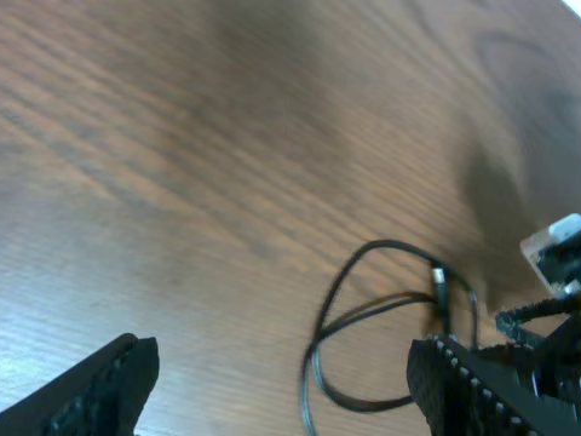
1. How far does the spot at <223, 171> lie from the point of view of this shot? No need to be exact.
258 millimeters
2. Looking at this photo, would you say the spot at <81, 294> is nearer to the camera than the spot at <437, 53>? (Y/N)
Y
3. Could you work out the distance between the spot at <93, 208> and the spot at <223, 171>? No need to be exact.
81 millimeters
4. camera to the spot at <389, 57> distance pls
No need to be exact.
311 millimeters
